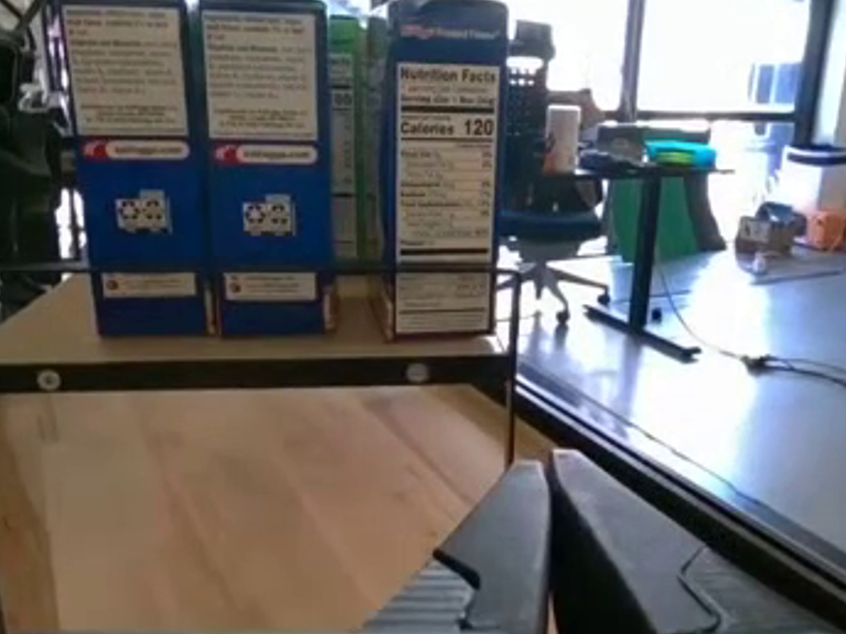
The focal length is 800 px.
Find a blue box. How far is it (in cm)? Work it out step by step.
Position in the image: (266, 28)
Opposite edges: (210, 164), (328, 159)
Span in the image = √((328 − 210)² + (164 − 159)²) = 118 px
True span ≈ 4.1 cm
Depth = focal length × true span / span in the image = 800 × 4.1 / 118 = 27.8 cm
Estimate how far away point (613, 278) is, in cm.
374.3
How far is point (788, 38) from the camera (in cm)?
453.8
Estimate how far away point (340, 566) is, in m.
0.414
